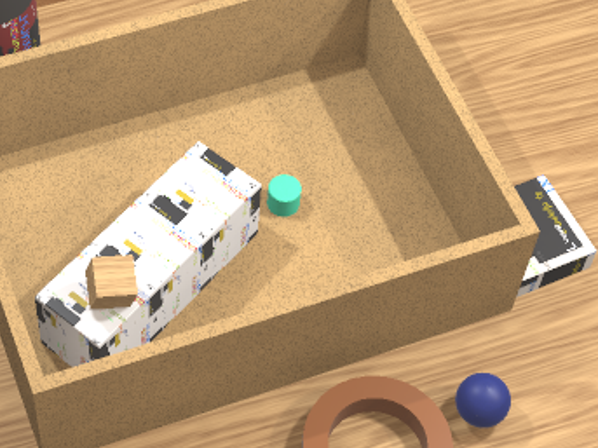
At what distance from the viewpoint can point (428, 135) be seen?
132.5 centimetres

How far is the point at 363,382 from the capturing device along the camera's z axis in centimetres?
122.1

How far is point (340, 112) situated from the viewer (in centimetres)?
139.1

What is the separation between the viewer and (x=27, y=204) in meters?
1.314

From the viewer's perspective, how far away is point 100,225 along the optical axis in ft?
4.292

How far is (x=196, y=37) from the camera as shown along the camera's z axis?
1314mm

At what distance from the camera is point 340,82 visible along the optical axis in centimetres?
140.9

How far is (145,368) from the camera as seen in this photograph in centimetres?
112.4

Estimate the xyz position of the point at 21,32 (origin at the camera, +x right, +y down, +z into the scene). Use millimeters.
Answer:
(-224, -155, 1254)
